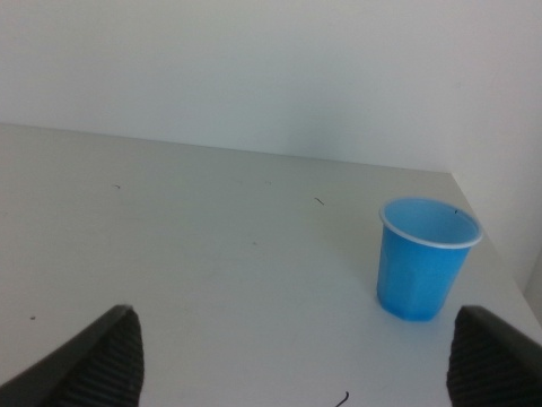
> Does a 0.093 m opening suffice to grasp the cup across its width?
yep
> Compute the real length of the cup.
Probably 0.092 m.
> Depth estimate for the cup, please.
That's 0.364 m.
